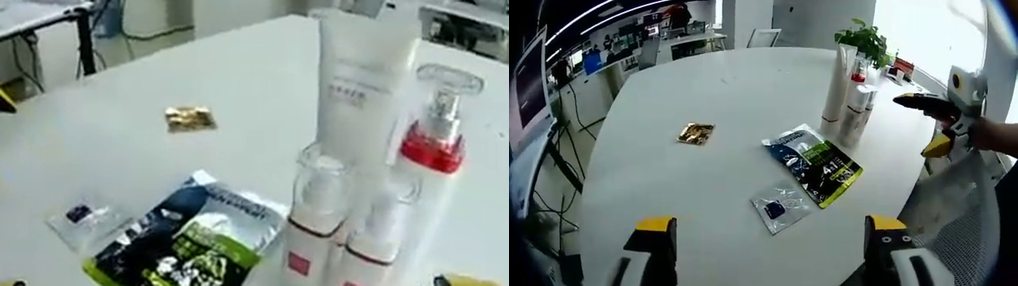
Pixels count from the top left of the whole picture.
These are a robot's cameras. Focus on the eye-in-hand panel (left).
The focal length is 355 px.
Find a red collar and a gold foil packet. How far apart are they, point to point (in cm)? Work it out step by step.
Red collar: pixel (431, 143), depth ≈ 17.0 cm
Gold foil packet: pixel (190, 119), depth ≈ 48.8 cm
Offset across the image ≈ 16.5 cm
Depth offset = 48.8 − 17.0 = 31.8 cm
Total distance = √(offset across the image² + depth offset²) = √(16.5² + 31.8²) = 35.8 cm
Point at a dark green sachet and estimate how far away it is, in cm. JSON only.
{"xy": [184, 259], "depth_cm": 26.3}
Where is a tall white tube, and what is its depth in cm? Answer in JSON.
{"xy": [362, 86], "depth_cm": 19.1}
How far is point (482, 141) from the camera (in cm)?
42.3
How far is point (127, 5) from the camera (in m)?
3.539
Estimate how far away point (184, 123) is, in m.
0.480
